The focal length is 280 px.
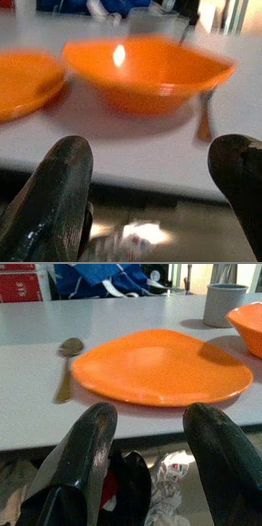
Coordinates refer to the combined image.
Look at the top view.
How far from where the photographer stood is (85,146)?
0.322 ft

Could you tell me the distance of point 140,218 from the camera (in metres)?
1.05

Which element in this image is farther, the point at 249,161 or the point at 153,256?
the point at 153,256

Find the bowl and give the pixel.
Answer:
(148,72)

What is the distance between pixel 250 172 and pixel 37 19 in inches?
32.66

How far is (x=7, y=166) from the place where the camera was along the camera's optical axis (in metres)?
0.23

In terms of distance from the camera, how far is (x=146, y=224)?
102.7 cm

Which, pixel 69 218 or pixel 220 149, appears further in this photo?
pixel 220 149

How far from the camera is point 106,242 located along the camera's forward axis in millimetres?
922

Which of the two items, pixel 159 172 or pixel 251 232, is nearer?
pixel 251 232

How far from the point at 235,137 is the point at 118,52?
303 millimetres

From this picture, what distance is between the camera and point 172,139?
0.28 meters

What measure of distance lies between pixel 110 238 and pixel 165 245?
0.622 ft

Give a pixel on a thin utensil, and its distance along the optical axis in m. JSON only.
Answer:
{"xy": [203, 117], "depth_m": 0.322}

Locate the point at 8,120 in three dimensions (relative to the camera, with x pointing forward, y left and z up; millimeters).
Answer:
(284, 125, 11)

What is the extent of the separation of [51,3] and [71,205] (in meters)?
1.00

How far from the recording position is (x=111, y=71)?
35.9cm

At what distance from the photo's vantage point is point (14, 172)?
0.755ft

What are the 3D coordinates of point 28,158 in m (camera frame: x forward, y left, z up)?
(0.241, 0.088, -0.023)
